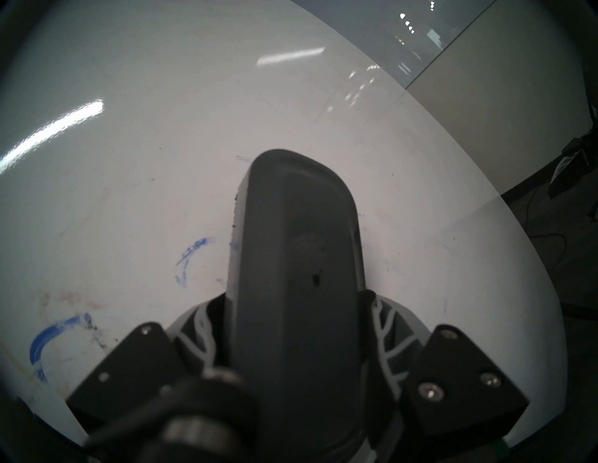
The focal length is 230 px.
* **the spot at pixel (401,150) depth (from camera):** 0.270 metres
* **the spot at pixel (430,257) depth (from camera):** 0.186 metres
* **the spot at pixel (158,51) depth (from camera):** 0.136 metres
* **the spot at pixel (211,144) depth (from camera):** 0.122 metres
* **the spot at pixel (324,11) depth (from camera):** 1.380 metres
